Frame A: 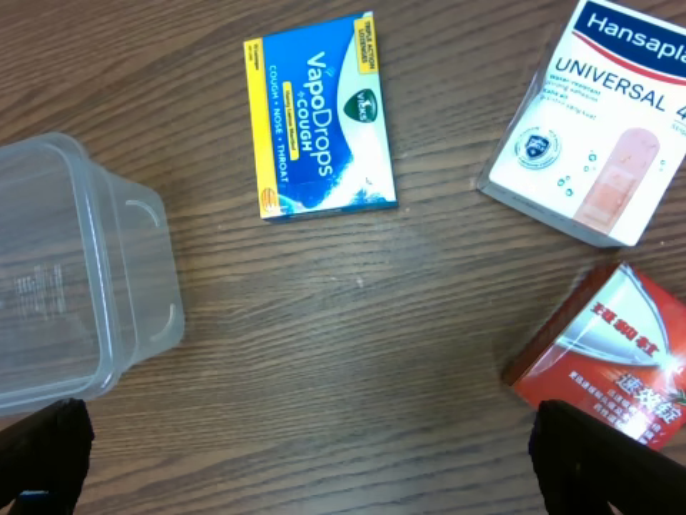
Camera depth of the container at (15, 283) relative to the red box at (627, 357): farther.
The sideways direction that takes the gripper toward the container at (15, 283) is left.
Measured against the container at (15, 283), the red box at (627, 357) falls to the right in the image.
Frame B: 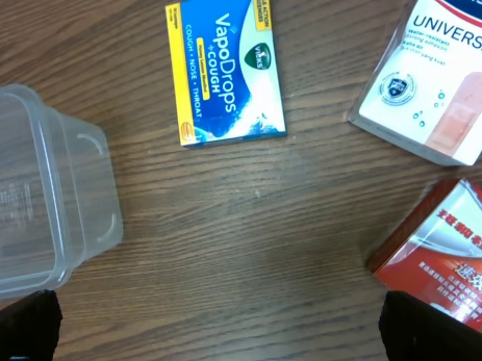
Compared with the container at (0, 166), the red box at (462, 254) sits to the right in the photo.
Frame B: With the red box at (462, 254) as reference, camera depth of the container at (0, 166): farther.
